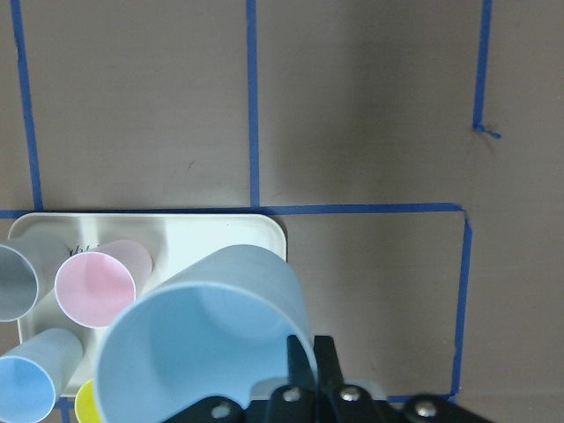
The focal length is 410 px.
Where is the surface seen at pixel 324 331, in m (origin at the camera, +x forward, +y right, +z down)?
(0.485, 0.048, 0.141)

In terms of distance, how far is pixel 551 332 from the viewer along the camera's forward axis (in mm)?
487

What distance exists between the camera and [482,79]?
1.408 ft

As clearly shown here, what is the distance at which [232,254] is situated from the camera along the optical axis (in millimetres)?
200

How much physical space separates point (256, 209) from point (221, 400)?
35.4 cm

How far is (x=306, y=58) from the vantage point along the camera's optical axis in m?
0.424

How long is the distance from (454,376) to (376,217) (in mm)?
225

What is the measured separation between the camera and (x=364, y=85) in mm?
430

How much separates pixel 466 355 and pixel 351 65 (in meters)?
0.365

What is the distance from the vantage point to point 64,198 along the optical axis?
45.2 cm

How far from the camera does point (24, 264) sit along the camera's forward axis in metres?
0.441

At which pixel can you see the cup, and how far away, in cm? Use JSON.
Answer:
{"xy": [208, 338], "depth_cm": 21.3}

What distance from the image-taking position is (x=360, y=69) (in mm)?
427

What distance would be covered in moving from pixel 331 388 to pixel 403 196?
362 millimetres

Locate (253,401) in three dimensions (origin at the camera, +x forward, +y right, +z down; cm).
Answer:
(11.7, -0.9, 5.4)

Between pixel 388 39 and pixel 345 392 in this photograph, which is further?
pixel 388 39

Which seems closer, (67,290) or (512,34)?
(67,290)

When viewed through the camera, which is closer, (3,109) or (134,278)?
(134,278)
